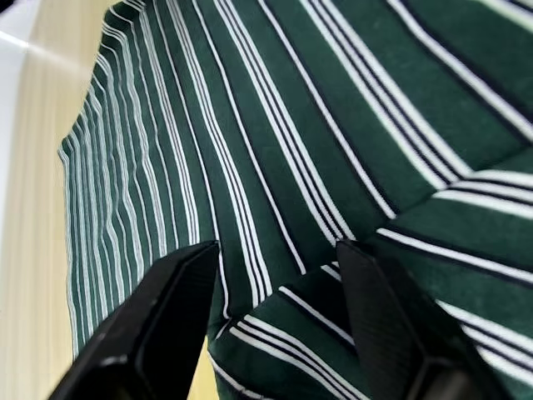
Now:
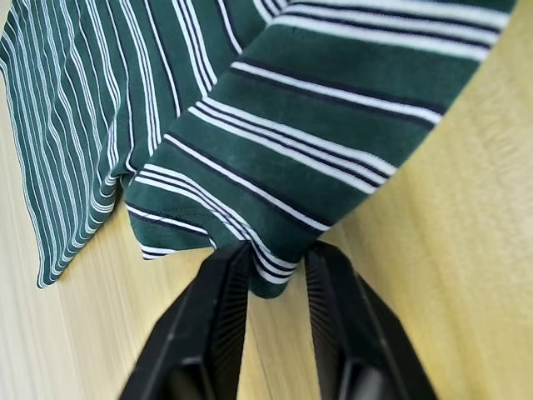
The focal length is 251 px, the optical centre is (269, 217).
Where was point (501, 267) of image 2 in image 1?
out of view
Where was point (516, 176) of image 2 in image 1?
out of view
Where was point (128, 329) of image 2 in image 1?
out of view
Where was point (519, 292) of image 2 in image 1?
out of view
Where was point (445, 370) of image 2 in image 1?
out of view
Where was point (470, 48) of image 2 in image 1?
out of view
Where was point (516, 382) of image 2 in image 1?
out of view
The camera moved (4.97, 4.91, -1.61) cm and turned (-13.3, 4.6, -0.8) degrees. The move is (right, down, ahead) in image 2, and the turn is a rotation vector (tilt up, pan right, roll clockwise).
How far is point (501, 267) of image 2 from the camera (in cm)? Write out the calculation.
Same point in image 1: out of view, so can't triangulate
Depth ≈ 8.1 cm
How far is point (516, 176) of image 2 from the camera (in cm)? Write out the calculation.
Same point in image 1: out of view, so can't triangulate
Depth ≈ 7.8 cm
